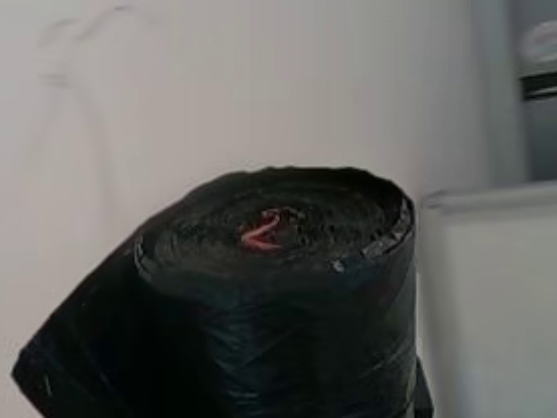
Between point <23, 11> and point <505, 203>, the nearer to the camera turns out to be point <23, 11>.
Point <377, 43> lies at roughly 708 mm from the camera.
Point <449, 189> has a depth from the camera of 831 mm.
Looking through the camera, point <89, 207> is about 455 mm away.
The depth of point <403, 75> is 755 mm.
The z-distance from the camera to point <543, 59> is 1043 mm.
